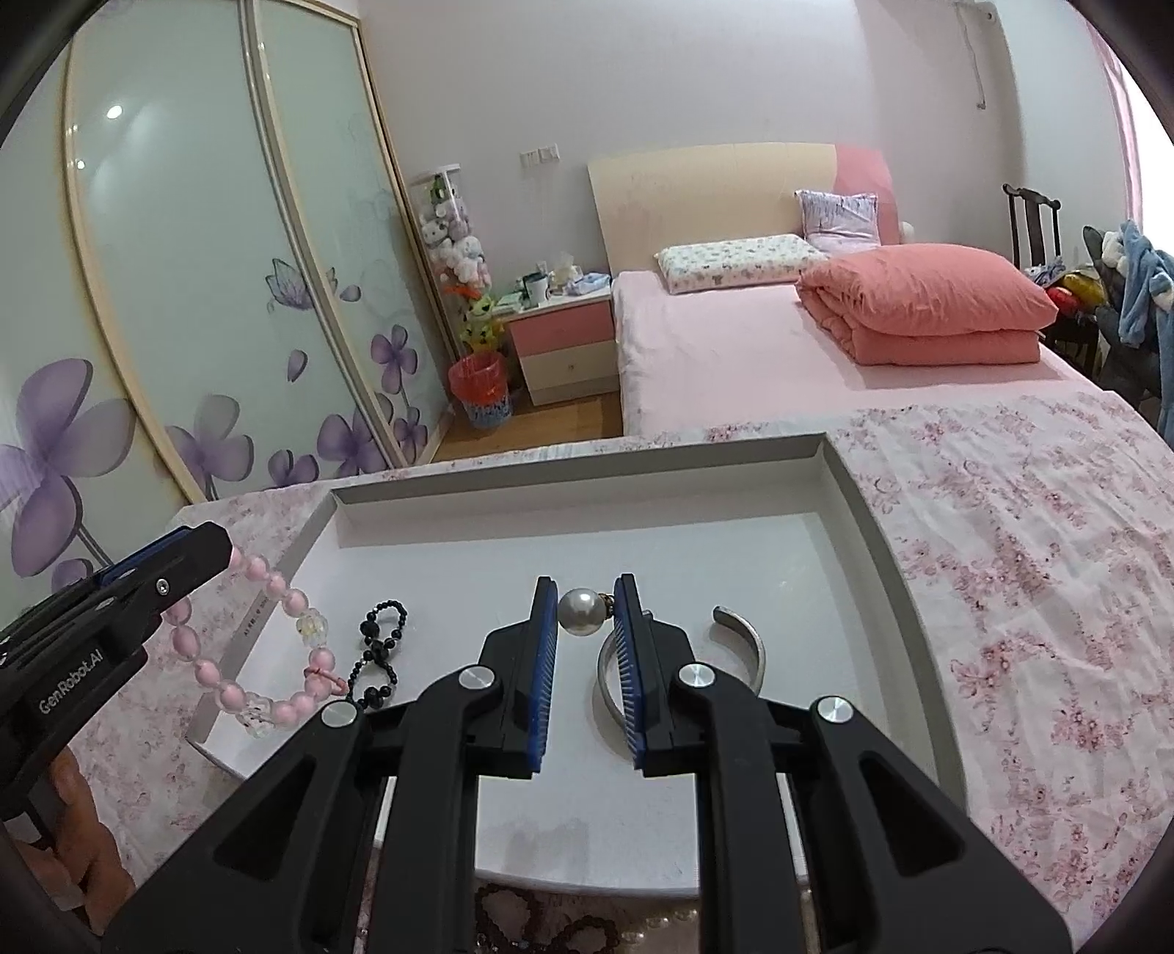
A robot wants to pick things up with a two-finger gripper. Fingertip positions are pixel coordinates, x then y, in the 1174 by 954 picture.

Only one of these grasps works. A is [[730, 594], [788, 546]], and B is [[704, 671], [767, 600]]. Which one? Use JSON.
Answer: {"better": "B", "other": "misses"}

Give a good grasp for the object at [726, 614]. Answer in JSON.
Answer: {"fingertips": [[720, 658], [776, 631]]}

